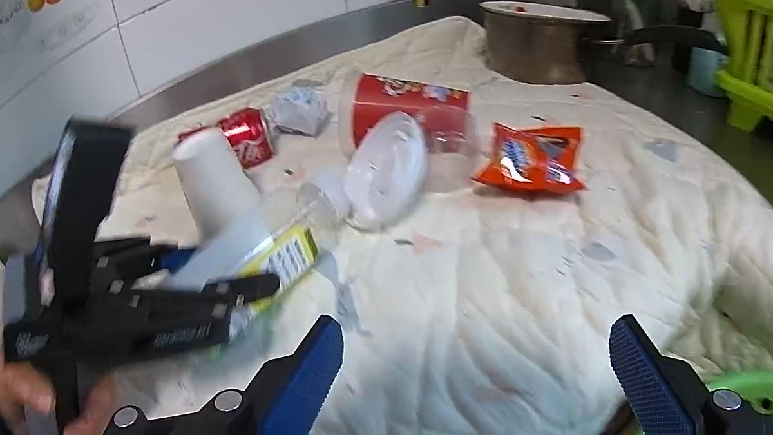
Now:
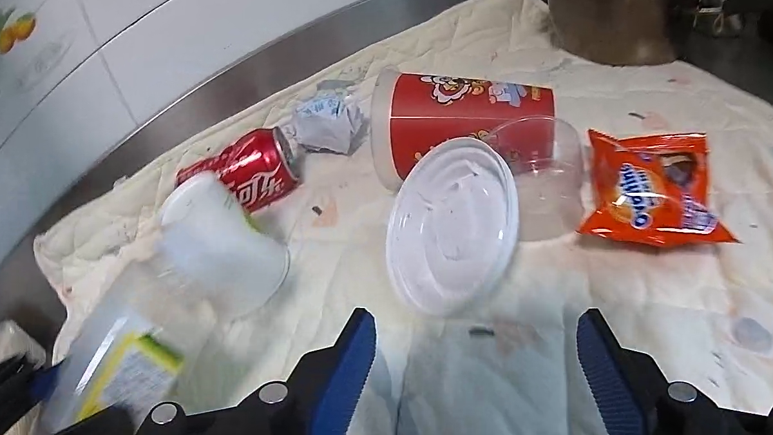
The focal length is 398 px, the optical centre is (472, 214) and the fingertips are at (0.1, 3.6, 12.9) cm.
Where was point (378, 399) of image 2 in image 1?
[328, 282]
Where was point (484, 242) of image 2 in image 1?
[408, 184]
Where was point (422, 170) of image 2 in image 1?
[370, 138]
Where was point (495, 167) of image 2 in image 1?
[417, 135]
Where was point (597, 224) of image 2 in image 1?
[487, 176]
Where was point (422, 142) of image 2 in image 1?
[373, 120]
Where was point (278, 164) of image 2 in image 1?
[261, 135]
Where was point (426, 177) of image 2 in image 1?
[372, 143]
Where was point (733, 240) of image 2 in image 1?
[583, 188]
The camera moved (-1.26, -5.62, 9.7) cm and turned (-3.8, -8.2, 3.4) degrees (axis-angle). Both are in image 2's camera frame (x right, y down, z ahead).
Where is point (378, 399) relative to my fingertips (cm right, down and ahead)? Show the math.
Match in image 1: (328, 282)
Lens distortion: too large to triangulate
Depth ≈ 17.6 cm
Right of the camera ≈ -4.6 cm
Down from the camera ≈ 9.0 cm
Offset = (right, down, depth) − fingertips = (-4.6, 9.0, 17.6) − (0.1, 3.6, 12.9) = (-4.7, 5.4, 4.7) cm
Between the fingers? no
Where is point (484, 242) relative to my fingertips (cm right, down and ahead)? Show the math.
Match in image 1: (408, 184)
Lens distortion: small
Without the rotation = (408, 184) rotated by (3.8, 8.2, -3.4) degrees = (463, 160)
Disparity in y = 160 − 242 = -82 px
Pixels from centre = 160 − 214 = -54 px
Depth = (focal length × move down − pixels from centre × move ahead) / disparity = (398 × (-5.62) − (-54) × 9.7) / (-82) = (-2236.76 − (-523.8)) / (-82) = -1712.96 / (-82) = 20.9 cm
Right of the camera = (x − centre x) × depth / focal length = (484 − 472) × 20.9 / 398 = 0.6 cm
Down from the camera = (y − centre y) × depth / focal length = (242 − 214) × 20.9 / 398 = 1.5 cm
Offset = (right, down, depth) − fingertips = (0.6, 1.5, 20.9) − (0.1, 3.6, 12.9) = (0.5, -2.1, 8.0) cm
Between the fingers? no
